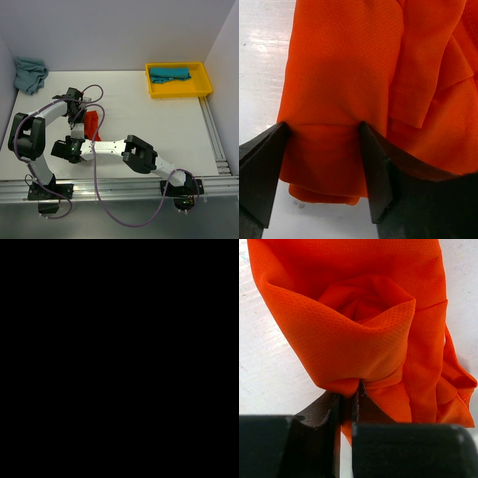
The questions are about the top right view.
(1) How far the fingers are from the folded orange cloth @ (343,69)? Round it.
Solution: 2 in in a straight line.
